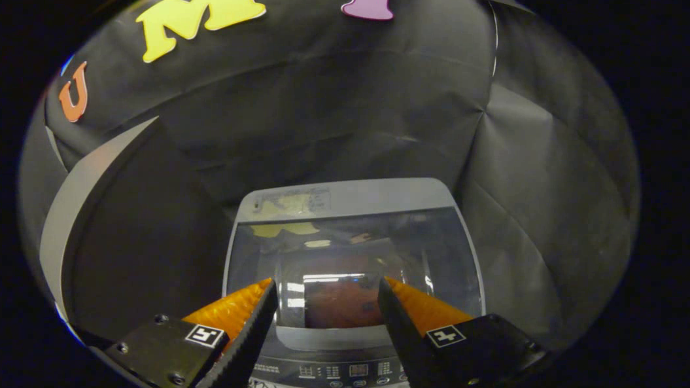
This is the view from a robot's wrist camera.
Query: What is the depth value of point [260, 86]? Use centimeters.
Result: Approximately 44.2 cm.
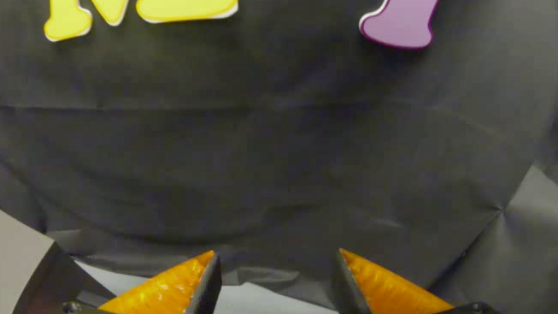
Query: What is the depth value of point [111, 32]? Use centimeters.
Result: Approximately 31.7 cm.
